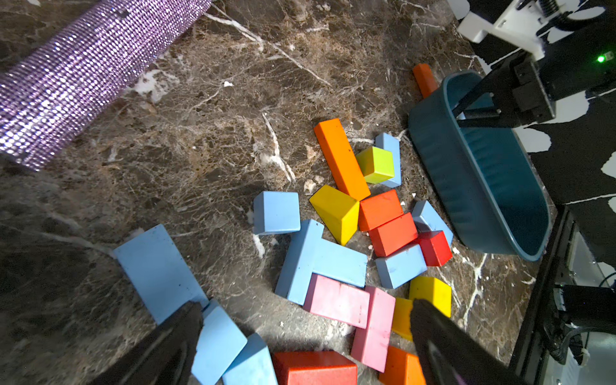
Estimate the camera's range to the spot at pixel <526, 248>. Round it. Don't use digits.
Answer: Twenty-eight centimetres.
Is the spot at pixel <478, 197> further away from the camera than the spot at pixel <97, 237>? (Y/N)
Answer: Y.
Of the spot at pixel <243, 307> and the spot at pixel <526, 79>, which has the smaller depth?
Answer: The spot at pixel <243, 307>.
